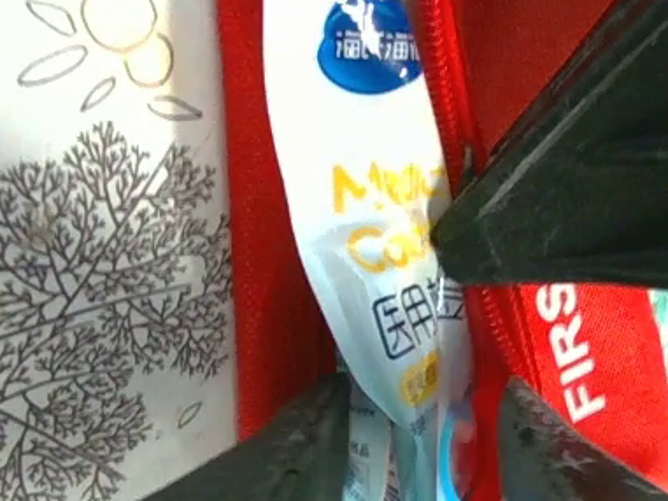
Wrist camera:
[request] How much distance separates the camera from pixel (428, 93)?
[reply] 5.5 inches
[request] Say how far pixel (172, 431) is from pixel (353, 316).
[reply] 1.5 inches
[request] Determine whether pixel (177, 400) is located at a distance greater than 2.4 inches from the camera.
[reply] yes
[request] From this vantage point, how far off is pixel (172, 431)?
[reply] 5.3 inches
